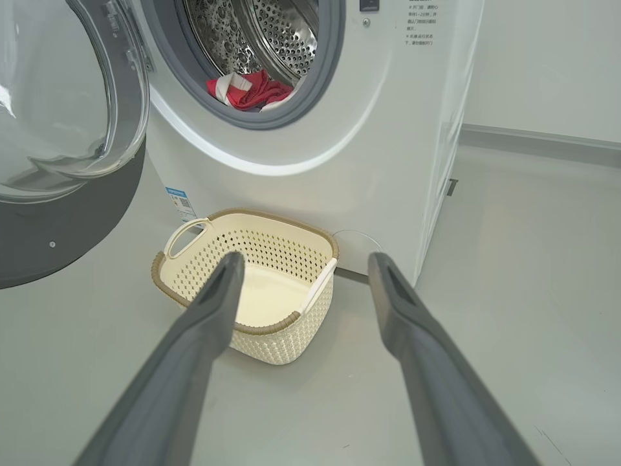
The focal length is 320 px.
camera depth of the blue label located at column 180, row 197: 723 mm.
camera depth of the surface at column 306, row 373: 509 mm.
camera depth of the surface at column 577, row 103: 830 mm.
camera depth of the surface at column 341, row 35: 405 mm.
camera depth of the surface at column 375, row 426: 440 mm.
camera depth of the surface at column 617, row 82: 767 mm.
